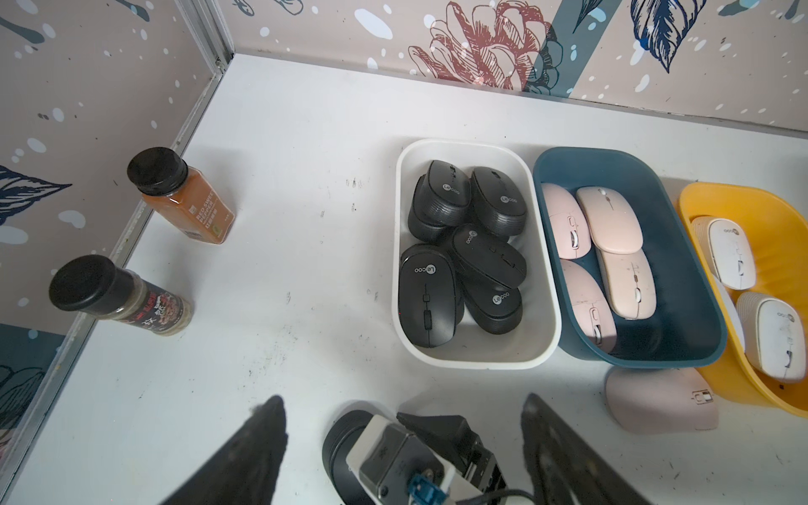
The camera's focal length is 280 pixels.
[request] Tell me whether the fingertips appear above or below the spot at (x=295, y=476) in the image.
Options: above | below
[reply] above
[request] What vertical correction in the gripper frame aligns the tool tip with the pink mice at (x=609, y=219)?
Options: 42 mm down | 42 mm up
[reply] 42 mm down
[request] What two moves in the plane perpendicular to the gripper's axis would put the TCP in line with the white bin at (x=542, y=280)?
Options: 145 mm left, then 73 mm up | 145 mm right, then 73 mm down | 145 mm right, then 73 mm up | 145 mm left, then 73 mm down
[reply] 145 mm right, then 73 mm down
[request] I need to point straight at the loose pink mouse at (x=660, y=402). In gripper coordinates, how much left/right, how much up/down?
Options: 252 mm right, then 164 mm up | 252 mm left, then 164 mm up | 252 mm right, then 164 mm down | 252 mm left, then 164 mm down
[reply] 252 mm right, then 164 mm down
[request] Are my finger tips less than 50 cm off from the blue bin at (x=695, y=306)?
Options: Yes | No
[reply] Yes
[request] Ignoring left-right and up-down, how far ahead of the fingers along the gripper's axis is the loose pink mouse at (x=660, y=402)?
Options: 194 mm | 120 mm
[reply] 120 mm
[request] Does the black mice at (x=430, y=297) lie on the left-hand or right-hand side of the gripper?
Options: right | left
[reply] right
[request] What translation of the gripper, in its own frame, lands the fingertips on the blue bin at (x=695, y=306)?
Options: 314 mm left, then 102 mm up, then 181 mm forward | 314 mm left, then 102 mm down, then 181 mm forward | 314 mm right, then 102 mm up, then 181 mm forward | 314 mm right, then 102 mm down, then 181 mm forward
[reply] 314 mm right, then 102 mm down, then 181 mm forward
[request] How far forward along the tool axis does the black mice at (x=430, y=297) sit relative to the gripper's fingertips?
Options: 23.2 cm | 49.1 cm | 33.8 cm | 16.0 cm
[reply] 16.0 cm
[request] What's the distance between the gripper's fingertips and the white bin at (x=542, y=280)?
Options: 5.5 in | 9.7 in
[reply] 9.7 in
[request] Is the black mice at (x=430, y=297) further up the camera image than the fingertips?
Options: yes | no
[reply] yes
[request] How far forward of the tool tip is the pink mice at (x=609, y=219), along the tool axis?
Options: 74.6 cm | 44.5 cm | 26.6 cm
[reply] 26.6 cm
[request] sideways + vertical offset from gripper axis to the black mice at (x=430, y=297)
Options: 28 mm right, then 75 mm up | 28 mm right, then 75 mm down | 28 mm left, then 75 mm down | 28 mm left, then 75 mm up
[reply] 28 mm right, then 75 mm down
